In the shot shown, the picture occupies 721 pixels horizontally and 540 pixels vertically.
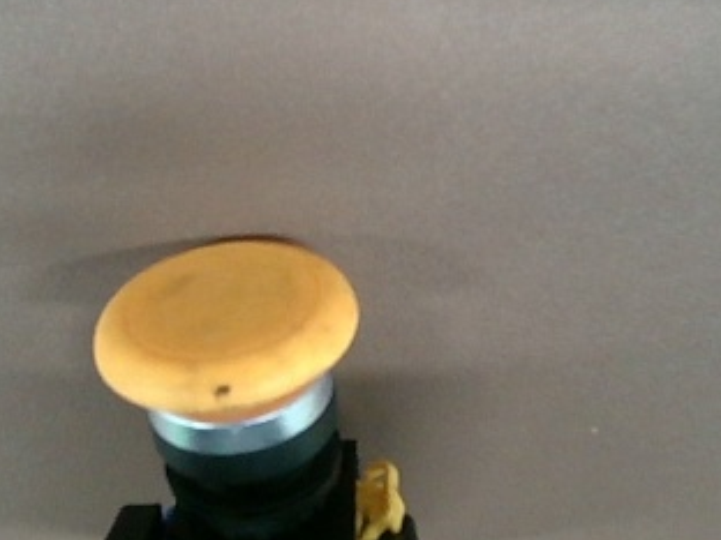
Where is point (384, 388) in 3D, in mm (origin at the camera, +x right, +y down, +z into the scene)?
(4, 21, 161)

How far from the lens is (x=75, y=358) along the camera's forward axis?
156 mm

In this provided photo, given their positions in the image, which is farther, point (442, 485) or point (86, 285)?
point (442, 485)

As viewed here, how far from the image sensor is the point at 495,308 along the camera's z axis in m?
0.153

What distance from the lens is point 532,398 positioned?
6.39 inches

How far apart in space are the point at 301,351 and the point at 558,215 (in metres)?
0.050

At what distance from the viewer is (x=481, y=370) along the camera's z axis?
159 millimetres

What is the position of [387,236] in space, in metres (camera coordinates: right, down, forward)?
(0.004, -0.005, 0.146)

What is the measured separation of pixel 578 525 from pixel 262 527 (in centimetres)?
7.2

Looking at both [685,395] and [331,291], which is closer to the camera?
[331,291]

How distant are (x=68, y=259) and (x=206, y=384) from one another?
0.043 m

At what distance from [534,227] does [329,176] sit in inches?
1.35

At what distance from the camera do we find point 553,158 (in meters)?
0.140

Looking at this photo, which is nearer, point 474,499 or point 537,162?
point 537,162

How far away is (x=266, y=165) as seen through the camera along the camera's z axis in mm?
139

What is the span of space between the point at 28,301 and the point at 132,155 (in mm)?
34

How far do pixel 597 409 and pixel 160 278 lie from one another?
0.269ft

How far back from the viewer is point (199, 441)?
0.420 ft

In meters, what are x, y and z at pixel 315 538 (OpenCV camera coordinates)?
(-0.007, 0.042, 0.140)

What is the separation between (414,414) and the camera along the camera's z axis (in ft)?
0.536

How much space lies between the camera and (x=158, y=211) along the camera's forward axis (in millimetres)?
142
